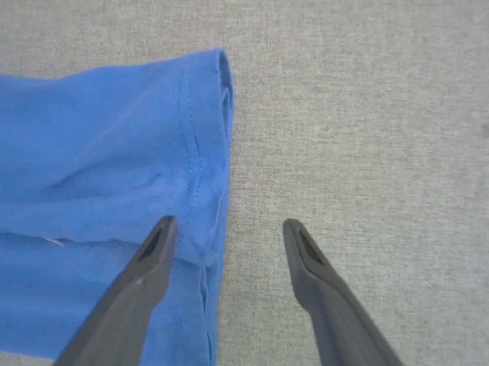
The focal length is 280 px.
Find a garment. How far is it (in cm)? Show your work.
Location: (30, 170)
Endpoints: (47, 80), (47, 356)
Span in the image = 356 - 80 = 276 px
Real span ≈ 13.8 cm
Distance from the camera = focal length · real span / span in the image = 280 · 13.8 / 276 = 14.0 cm
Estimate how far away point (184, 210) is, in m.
0.120
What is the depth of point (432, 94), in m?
0.129
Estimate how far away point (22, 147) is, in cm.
13.2
